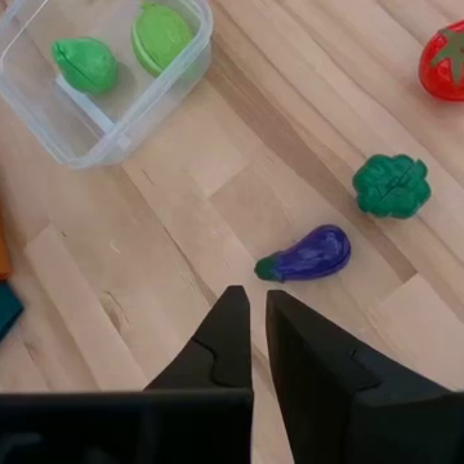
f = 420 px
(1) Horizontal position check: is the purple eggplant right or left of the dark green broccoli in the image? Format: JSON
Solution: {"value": "left"}
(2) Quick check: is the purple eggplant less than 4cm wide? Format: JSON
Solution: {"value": true}
